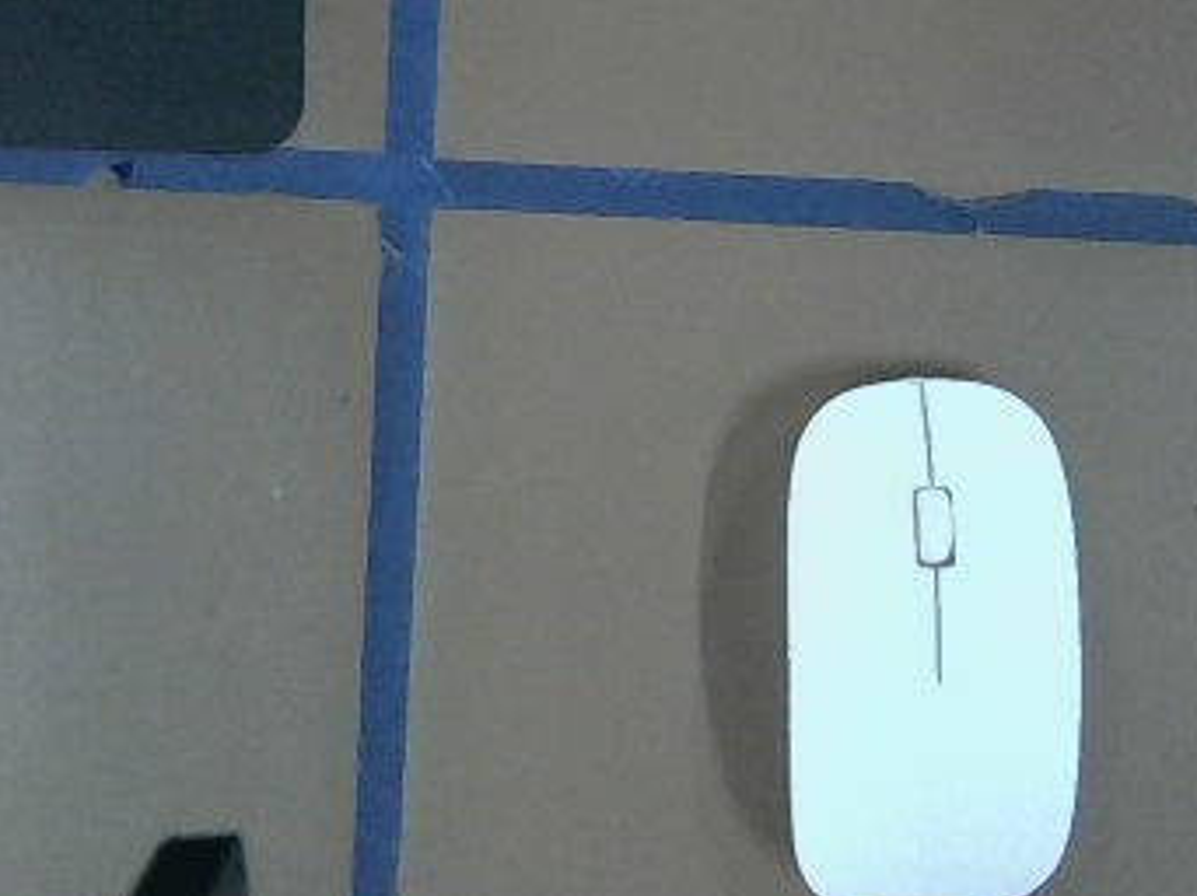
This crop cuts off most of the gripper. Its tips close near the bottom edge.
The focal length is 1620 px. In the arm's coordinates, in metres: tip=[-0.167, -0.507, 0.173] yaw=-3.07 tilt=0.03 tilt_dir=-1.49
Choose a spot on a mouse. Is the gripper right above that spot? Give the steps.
Mouse: pixel (929, 649)
Where the gripper would land: (675, 506)
Offset right in the image: about 0.051 m
Offset up in the image: about -0.028 m
Image right, in the arm's axes = (cos(yaw), sin(yaw)) = (cos(-3.07), sin(-3.07)) = (-0.997, -0.072)
Image up, in the arm's axes = (-sin(yaw), cos(yaw)) = (0.072, -0.997)
Move = offset right * image right + offset up * image up = 0.051 * (-0.997, -0.072) + (-0.028) * (0.072, -0.997) = (-0.053, 0.024) m
New position = tip + move = (-0.167, -0.507) + (-0.053, 0.024) = (-0.220, -0.483) m
Distance to move = sqrt((-0.053)^2 + 0.024^2) = 0.058 m
Lined up (within 0.02 m)? 0.058 >= 0.02, so no
